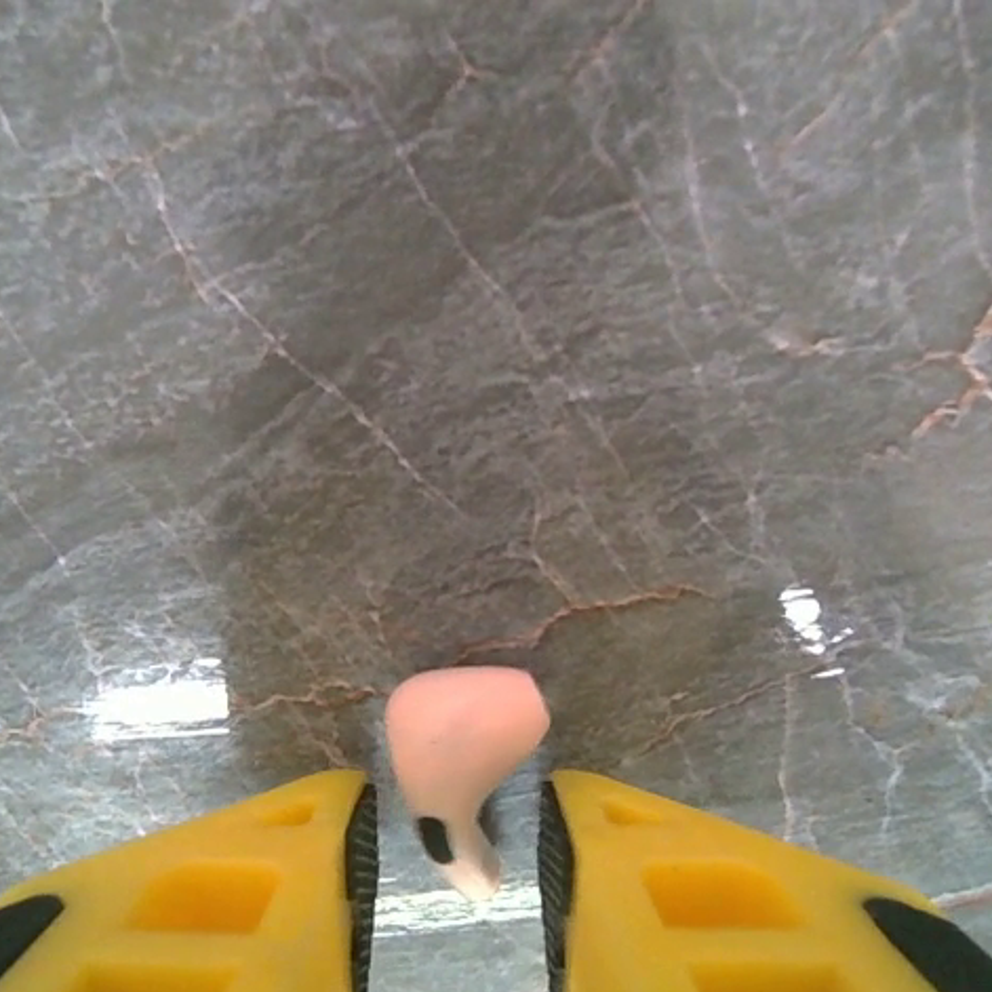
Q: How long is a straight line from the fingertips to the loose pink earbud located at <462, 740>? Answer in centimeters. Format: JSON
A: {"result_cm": 1.3}
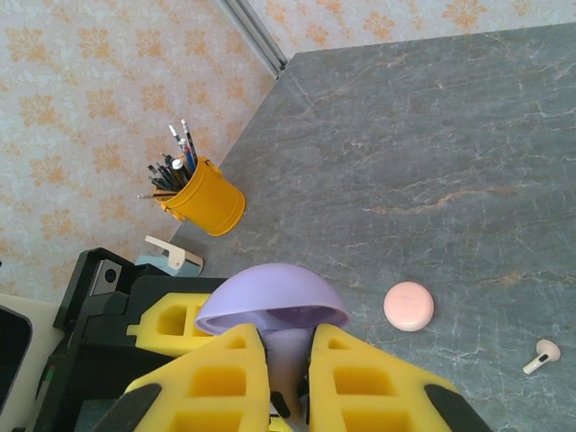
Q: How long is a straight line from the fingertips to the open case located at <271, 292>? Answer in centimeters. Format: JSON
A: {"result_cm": 1.5}
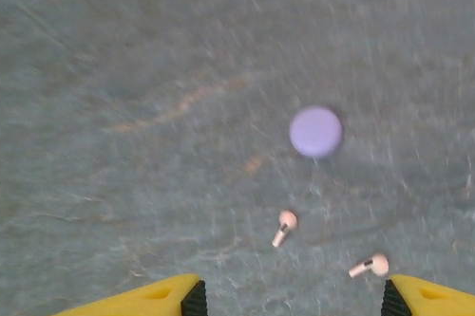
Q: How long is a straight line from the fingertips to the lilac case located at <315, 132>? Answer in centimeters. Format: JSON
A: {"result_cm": 25.5}
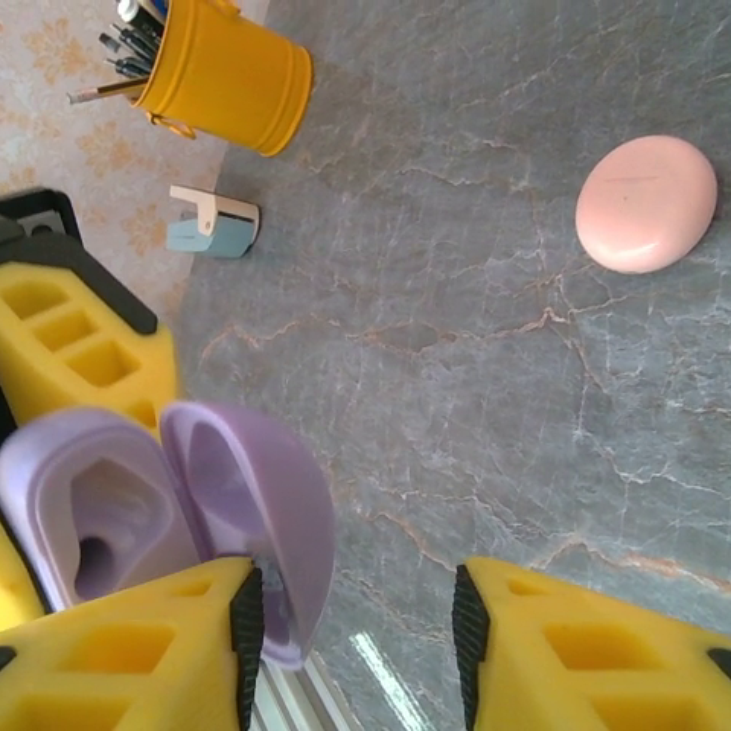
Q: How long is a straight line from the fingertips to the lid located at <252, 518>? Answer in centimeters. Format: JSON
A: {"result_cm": 2.0}
